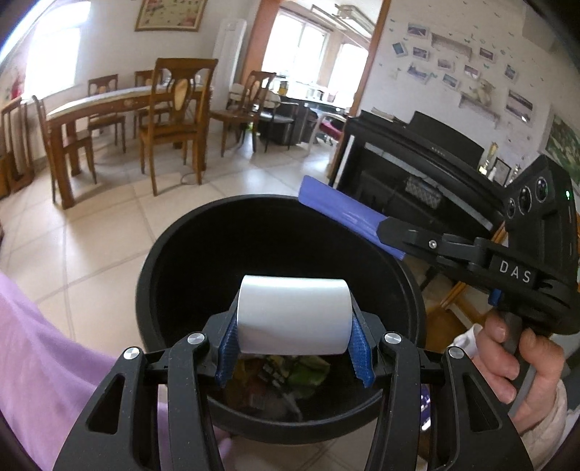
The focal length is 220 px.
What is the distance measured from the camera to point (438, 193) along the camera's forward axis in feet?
3.787

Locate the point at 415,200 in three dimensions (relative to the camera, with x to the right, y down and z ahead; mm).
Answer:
(740, -253, 1170)

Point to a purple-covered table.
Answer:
(36, 362)

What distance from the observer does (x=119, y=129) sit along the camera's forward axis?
1856mm

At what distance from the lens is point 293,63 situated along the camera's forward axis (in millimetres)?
2928

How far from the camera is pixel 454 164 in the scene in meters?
1.085

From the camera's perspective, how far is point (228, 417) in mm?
90

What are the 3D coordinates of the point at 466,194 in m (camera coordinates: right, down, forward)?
(1.077, -0.301, 1.039)

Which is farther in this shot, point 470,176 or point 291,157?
point 291,157

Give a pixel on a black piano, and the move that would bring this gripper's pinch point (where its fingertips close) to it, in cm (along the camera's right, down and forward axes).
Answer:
(417, 163), offset (78.0, -52.4, 102.9)

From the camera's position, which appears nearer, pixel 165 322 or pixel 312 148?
pixel 165 322

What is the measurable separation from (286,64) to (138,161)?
9.279 ft

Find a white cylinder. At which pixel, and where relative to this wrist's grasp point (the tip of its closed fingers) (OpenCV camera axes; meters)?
(294, 312), offset (0.002, -0.004, -0.035)

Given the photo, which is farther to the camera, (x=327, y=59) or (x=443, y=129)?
(x=327, y=59)

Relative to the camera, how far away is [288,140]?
2.574 metres

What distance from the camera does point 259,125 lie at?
2.421 m

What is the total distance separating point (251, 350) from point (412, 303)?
166mm

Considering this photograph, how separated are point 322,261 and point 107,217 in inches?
57.92

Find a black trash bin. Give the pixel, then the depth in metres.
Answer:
(156, 254), 0.157 metres

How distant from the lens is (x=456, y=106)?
1.149 m

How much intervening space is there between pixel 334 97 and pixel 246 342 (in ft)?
14.201
